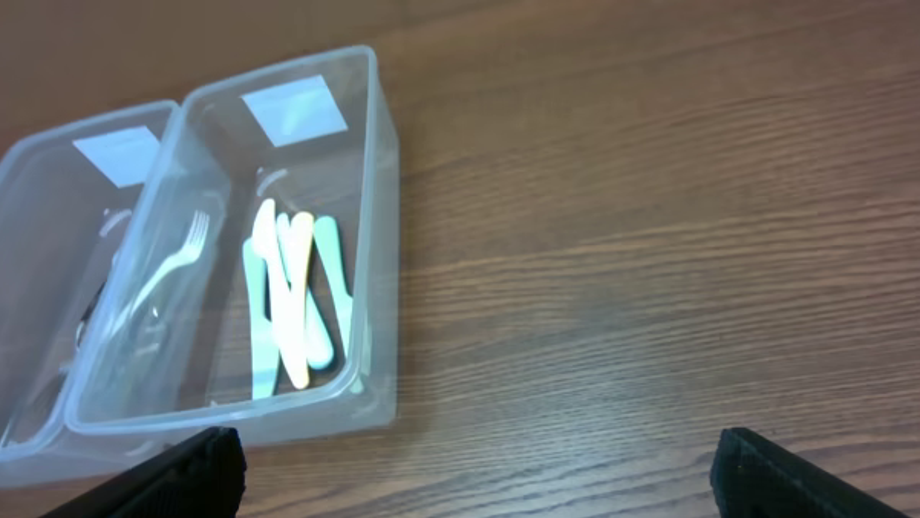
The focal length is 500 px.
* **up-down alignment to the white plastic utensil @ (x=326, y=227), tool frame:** 7.7 cm down
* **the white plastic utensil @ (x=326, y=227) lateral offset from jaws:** 13.2 cm left
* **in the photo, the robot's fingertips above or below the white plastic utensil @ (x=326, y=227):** below
